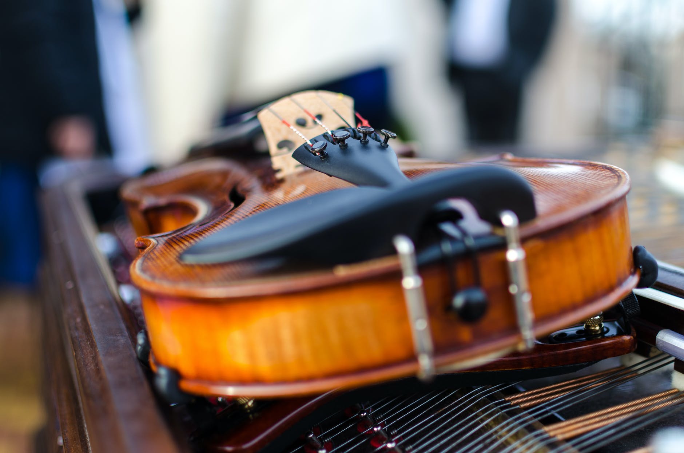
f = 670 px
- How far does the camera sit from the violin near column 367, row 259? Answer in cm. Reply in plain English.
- The violin near column 367, row 259 appears at a camera distance of 25.7 cm.
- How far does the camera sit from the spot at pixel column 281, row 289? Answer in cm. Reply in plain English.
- The spot at pixel column 281, row 289 appears at a camera distance of 25.2 cm.
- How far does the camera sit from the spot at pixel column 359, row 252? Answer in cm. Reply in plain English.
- The spot at pixel column 359, row 252 appears at a camera distance of 25.6 cm.
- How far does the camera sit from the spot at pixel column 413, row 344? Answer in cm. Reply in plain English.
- The spot at pixel column 413, row 344 appears at a camera distance of 26.1 cm.
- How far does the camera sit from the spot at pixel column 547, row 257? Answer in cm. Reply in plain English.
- The spot at pixel column 547, row 257 appears at a camera distance of 27.5 cm.
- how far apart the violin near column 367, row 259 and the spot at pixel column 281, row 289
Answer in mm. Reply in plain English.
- The actual distance between the violin near column 367, row 259 and the spot at pixel column 281, row 289 is close to 35 mm.
